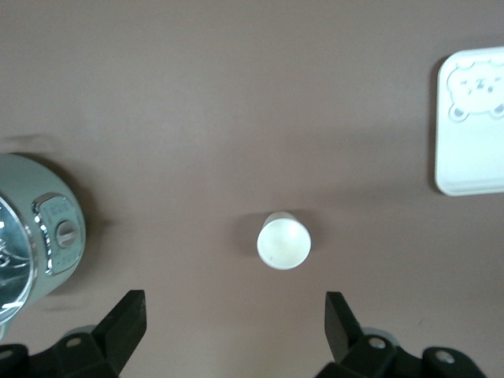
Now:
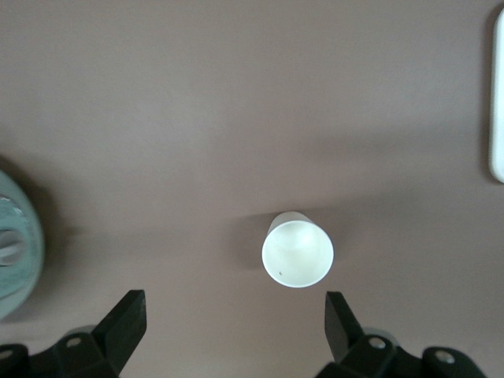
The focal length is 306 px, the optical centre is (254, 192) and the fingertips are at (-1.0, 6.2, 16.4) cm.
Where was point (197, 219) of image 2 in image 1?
[206, 215]
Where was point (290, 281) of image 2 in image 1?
[278, 265]
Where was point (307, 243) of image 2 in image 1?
[292, 236]
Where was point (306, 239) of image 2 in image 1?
[292, 232]
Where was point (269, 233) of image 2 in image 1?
[264, 227]
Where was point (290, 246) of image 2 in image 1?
[280, 237]
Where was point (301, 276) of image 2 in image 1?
[286, 260]
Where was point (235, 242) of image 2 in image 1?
[237, 234]
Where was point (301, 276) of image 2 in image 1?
[286, 261]
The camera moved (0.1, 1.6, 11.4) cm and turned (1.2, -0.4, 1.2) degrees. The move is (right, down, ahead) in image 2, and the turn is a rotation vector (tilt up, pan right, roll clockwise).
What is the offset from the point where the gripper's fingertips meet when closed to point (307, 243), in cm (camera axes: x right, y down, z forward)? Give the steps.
Same point in image 1: (292, 236)
Lens distortion: small, but the shift is too small to rely on once the turn is undone
Depth ≈ 40.3 cm
Right of the camera = (x − centre x) × depth / focal length = (307 − 254) × 40.3 / 306 = 7.0 cm
Down from the camera = (y − centre y) × depth / focal length = (243 − 192) × 40.3 / 306 = 6.7 cm
From the fingertips = (right, down, depth) − fingertips = (7.0, 6.7, 40.3) − (-1.0, 6.2, 16.4) = (8.0, 0.5, 23.9) cm
Between the fingers? no
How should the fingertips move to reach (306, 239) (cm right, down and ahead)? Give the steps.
Same point in image 1: (292, 232)
Lens distortion: small
With the camera's turn undone = (292, 232) rotated by (-1.2, 0.4, -1.2) degrees = (295, 238)
Parallax in x = 295 − 306 = -11 px
Pixels from centre = 295 − 254 = 41 px
Depth = (focal length × move right − pixels from centre × move ahead) / parallax = (306 × 0.1 − 41 × 11.4) / (-11) = (30.6 − 467.4) / (-11) = -436.8 / (-11) = 39.7 cm
Right of the camera = (x − centre x) × depth / focal length = (306 − 254) × 39.7 / 306 = 6.7 cm
Down from the camera = (y − centre y) × depth / focal length = (239 − 192) × 39.7 / 306 = 6.1 cm
From the fingertips = (right, down, depth) − fingertips = (6.7, 6.1, 39.7) − (-1.0, 6.2, 16.4) = (7.7, -0.1, 23.3) cm
Between the fingers? no
